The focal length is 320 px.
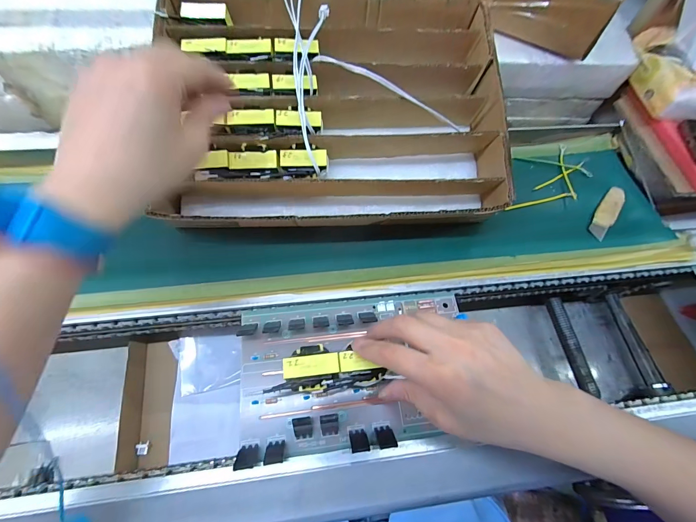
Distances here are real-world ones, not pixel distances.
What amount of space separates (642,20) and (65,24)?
780 millimetres

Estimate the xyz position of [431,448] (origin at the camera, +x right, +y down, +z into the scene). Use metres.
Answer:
(0.072, 0.161, 0.276)

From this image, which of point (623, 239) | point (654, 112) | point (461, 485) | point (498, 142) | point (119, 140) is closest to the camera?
point (119, 140)

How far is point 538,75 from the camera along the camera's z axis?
1.525 ft

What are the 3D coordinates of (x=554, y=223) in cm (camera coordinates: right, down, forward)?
(25.0, -4.5, 38.9)

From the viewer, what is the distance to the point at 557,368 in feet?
1.405

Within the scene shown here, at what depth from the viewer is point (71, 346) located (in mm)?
253

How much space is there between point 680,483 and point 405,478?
18.3 centimetres

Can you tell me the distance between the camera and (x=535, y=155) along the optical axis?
0.444 m

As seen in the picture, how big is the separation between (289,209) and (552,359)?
1.307ft

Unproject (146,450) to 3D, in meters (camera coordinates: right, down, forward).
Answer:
(-0.220, 0.207, 0.351)

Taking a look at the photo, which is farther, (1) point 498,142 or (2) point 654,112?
(2) point 654,112

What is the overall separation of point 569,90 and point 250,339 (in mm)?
574

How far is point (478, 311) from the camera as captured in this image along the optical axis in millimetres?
447

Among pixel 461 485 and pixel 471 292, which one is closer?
pixel 461 485

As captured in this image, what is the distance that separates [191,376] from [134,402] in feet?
0.206

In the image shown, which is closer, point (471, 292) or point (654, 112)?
point (471, 292)

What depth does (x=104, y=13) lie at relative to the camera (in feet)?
1.317

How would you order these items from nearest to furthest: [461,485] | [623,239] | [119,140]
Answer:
1. [119,140]
2. [461,485]
3. [623,239]

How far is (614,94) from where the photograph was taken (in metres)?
0.508

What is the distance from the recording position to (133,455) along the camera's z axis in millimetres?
343

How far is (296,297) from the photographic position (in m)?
0.332

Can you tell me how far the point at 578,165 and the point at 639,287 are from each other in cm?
18.1
